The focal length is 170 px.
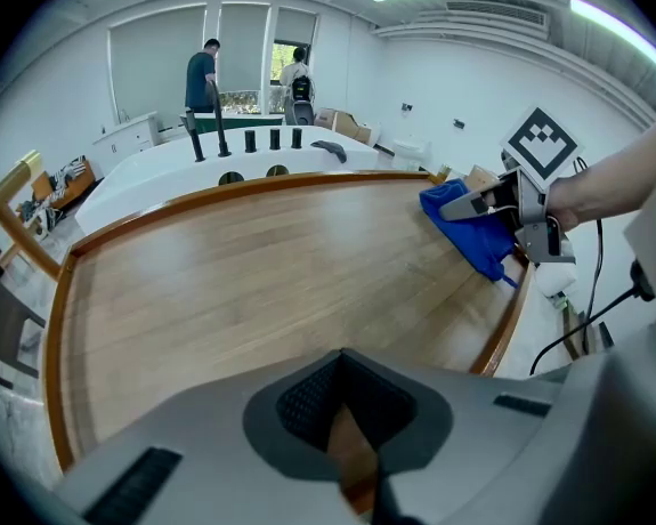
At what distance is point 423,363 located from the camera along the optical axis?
0.11 meters

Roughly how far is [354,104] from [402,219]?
4517mm

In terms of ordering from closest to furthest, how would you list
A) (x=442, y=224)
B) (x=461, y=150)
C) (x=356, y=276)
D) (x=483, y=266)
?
(x=356, y=276), (x=483, y=266), (x=442, y=224), (x=461, y=150)

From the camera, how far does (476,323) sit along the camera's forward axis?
0.14 metres

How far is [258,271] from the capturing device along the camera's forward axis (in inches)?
5.56

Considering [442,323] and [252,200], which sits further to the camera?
[252,200]

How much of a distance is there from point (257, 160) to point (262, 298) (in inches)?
28.29

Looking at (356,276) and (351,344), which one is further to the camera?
(356,276)

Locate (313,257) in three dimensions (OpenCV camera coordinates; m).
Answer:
(-0.014, -0.005, 0.158)

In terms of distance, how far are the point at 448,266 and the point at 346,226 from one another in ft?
0.43

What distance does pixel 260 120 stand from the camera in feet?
5.44

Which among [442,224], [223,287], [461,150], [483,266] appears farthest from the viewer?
[461,150]

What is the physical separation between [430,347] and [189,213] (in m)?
0.28

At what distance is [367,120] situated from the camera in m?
3.39

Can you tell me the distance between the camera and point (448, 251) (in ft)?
0.64

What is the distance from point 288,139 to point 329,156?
0.725 ft

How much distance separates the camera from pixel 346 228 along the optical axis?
0.19m

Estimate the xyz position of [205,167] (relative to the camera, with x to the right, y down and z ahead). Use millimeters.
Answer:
(-467, -361, 543)

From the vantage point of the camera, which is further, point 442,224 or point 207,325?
point 442,224

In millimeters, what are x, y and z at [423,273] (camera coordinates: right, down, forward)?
(100, 11, 166)

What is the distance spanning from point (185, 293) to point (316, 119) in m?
3.52

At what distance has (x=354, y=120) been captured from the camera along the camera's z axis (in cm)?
236.5

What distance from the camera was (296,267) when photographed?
149 millimetres
